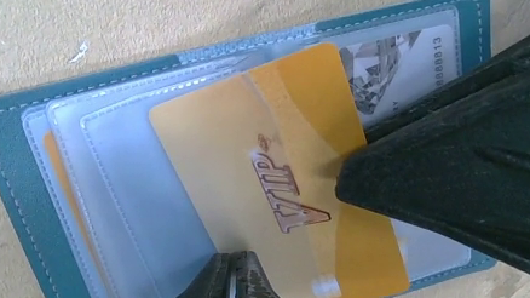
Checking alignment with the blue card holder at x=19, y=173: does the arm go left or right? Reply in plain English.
Pretty sure it's left.
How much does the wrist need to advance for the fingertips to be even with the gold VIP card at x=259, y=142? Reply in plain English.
Approx. 0.019 meters.
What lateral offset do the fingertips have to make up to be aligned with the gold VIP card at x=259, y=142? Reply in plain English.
Roughly 0.008 meters right.
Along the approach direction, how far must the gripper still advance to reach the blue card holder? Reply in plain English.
0.012 meters more.
